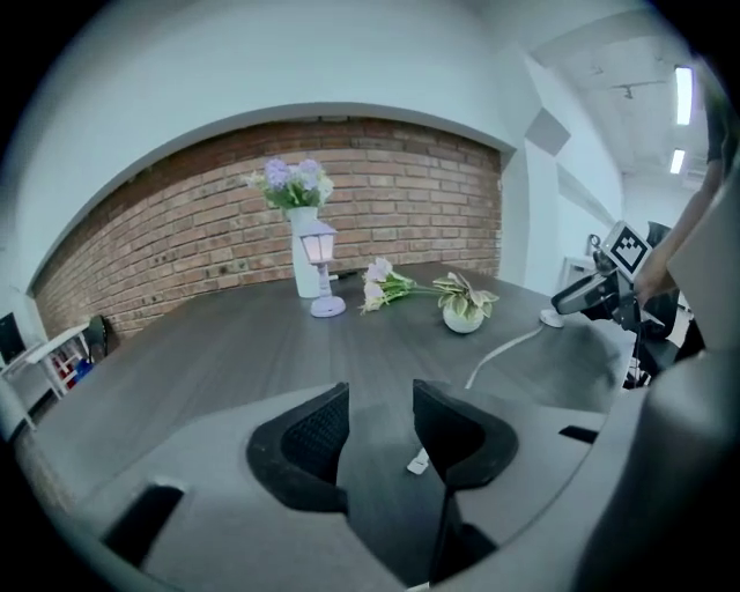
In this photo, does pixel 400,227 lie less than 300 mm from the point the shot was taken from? No
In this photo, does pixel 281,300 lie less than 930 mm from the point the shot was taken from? Yes
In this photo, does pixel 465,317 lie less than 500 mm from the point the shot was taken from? Yes
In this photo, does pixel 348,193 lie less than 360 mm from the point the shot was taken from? No
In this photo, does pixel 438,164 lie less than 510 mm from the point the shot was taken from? No
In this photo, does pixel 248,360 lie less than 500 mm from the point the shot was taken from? Yes
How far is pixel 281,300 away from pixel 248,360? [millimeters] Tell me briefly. About 259 mm apart.
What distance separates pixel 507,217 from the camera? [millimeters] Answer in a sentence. The camera is 856 mm from pixel 507,217.
